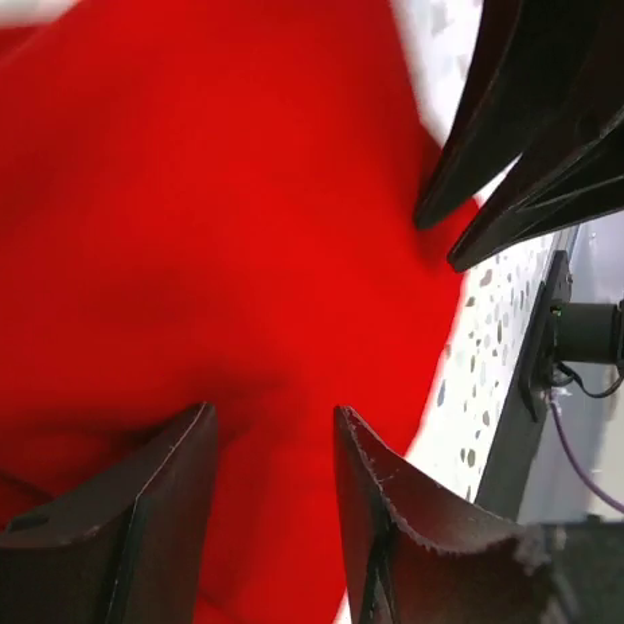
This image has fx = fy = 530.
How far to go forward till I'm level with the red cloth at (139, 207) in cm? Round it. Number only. 3
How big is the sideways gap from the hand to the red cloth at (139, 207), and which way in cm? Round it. left by 3
